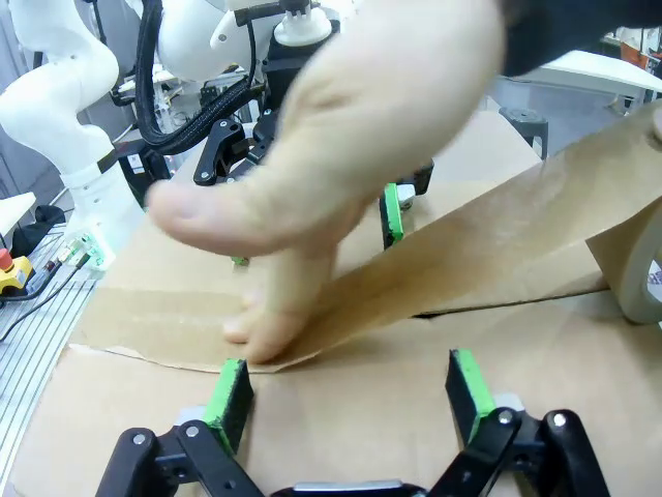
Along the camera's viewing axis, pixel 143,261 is 40.7 centimetres out.
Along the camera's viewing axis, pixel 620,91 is 104.6 centimetres out.
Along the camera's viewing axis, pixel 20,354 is 47.1 centimetres out.
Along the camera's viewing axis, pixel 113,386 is 27.6 centimetres out.
